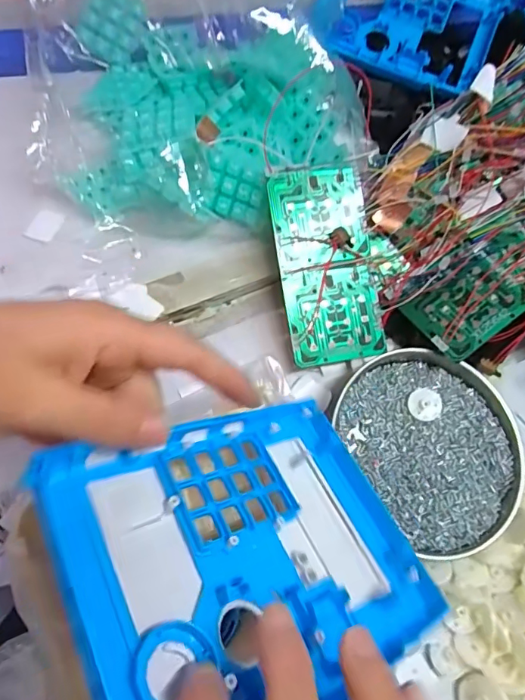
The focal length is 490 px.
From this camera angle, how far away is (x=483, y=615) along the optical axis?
0.307m

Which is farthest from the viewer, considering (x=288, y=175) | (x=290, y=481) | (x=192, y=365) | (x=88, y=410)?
(x=288, y=175)

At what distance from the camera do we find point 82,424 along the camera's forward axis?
0.203m

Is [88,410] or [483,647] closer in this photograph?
[88,410]

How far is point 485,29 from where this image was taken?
0.469 meters

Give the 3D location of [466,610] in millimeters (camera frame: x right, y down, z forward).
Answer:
(129, 165, 310)

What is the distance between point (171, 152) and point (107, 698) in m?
0.339

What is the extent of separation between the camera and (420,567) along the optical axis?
0.250 meters

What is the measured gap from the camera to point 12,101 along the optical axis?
0.437 metres

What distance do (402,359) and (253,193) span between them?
169mm

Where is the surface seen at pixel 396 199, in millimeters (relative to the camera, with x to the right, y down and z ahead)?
(99, -111, 363)

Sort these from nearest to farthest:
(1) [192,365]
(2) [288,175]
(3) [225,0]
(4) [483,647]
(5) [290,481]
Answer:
(1) [192,365] < (5) [290,481] < (4) [483,647] < (2) [288,175] < (3) [225,0]

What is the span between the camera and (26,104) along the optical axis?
0.430 m

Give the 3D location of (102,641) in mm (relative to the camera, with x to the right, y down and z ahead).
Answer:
(-59, 107, 180)

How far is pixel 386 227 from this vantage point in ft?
1.209

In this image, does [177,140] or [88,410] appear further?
[177,140]

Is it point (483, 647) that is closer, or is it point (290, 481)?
point (290, 481)

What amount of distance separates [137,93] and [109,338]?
29.6 cm

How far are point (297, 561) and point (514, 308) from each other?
0.751 feet

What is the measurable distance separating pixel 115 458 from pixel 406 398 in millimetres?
219

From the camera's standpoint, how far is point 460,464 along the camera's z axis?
1.132ft

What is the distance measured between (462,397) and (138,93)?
35.8 centimetres

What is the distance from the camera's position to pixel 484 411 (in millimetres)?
358
